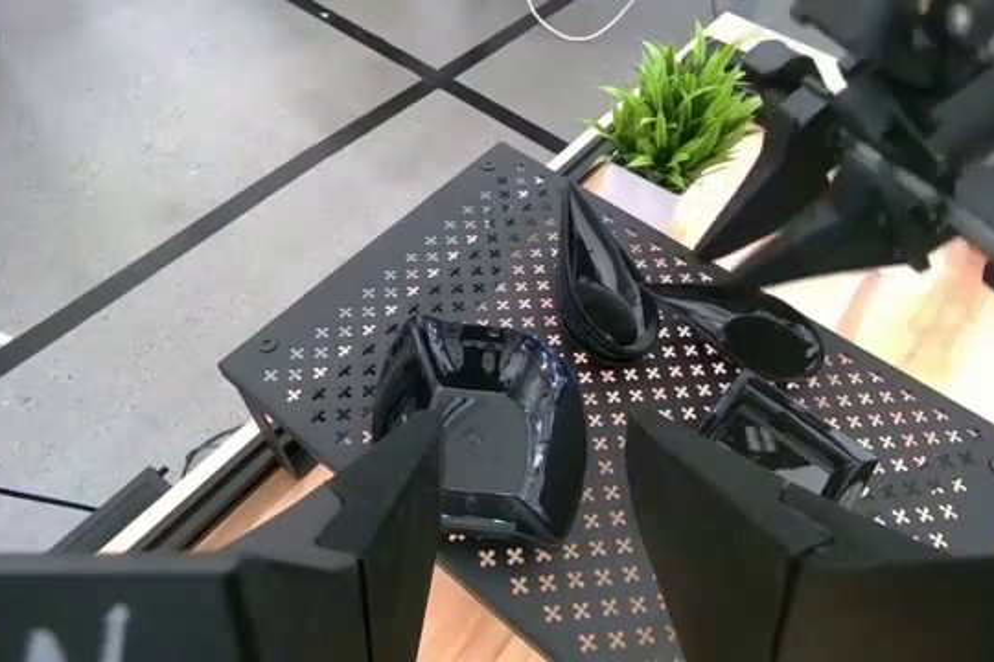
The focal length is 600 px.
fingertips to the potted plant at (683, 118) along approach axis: 34.8 cm
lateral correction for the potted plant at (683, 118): Right
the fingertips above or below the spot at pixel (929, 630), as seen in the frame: Above
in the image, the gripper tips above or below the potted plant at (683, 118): Below
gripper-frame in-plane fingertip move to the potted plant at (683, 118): 12.8 cm to the right, 5.7 cm up
